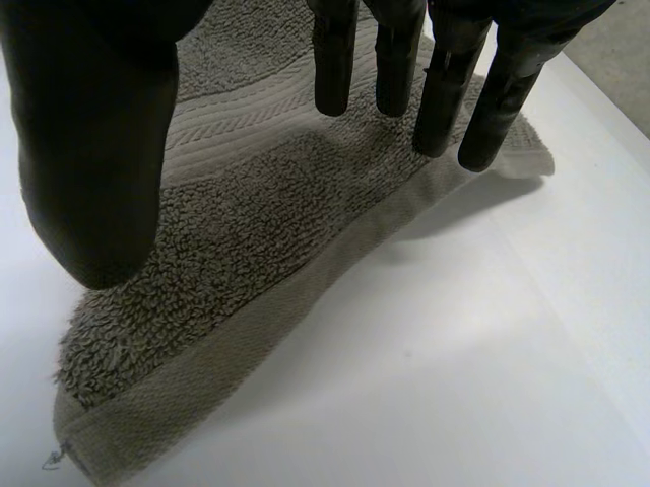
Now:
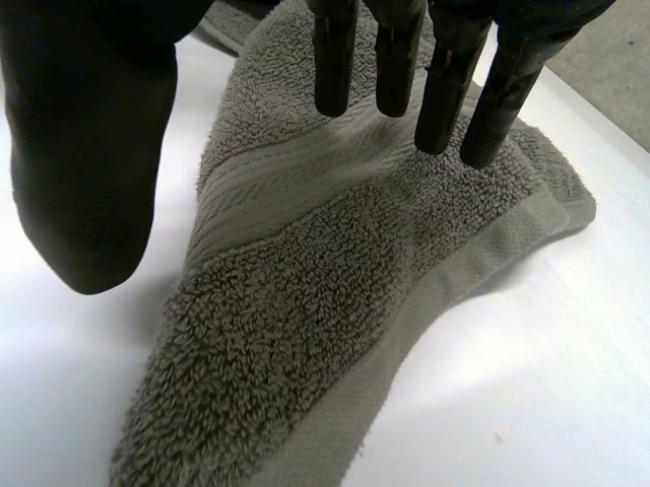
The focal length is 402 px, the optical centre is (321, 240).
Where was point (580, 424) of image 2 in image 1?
[489, 349]
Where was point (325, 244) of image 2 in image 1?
[262, 182]
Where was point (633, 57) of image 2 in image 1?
[625, 19]
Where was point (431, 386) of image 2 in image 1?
[354, 310]
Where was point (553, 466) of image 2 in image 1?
[455, 379]
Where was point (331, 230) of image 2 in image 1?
[269, 171]
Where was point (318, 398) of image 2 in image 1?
[241, 307]
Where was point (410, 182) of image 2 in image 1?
[352, 130]
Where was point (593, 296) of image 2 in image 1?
[530, 247]
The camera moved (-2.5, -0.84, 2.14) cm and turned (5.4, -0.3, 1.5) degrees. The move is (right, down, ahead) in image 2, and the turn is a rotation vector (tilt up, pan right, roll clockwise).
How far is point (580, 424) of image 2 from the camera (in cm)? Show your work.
Same point in image 1: (489, 349)
Lens distortion: small
Without the rotation = (489, 349) rotated by (-5.4, 0.3, -1.5) degrees = (500, 386)
Shift in x = 500 - 580 = -80 px
Pixels from centre = 500 - 321 = 179 px
Depth = (focal length × move right - pixels from centre × move ahead) / shift = (402 × (-2.5) - 179 × 2.14) / (-80) = (-1005 - 383.06) / (-80) = -1388.06 / (-80) = 17.4 cm
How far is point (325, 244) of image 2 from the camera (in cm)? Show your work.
Same point in image 1: (262, 182)
Lens distortion: small
Without the rotation = (262, 182) rotated by (-5.4, 0.3, -1.5) degrees = (264, 222)
Shift in x = 264 - 325 = -61 px
Pixels from centre = 264 - 321 = -57 px
Depth = (focal length × move right - pixels from centre × move ahead) / shift = (402 × (-2.5) - (-57) × 2.14) / (-61) = (-1005 - (-121.98)) / (-61) = -883.02 / (-61) = 14.5 cm
